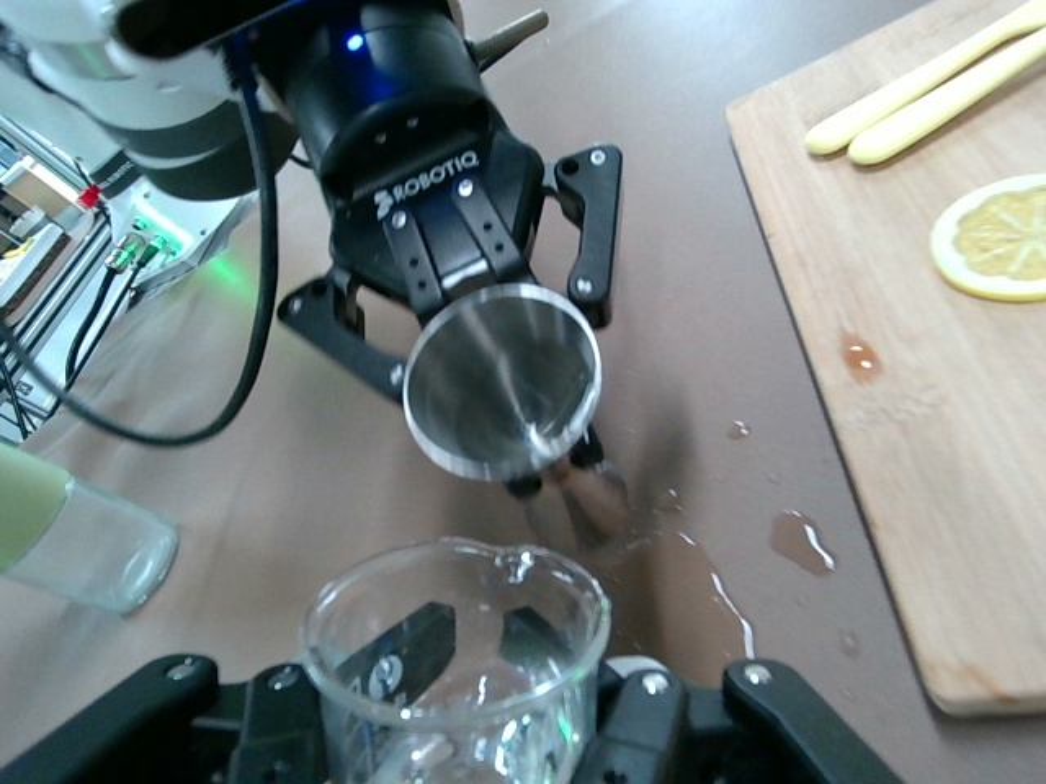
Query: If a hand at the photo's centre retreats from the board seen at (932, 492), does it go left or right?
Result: Left
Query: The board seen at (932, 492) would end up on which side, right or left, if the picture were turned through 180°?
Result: Left
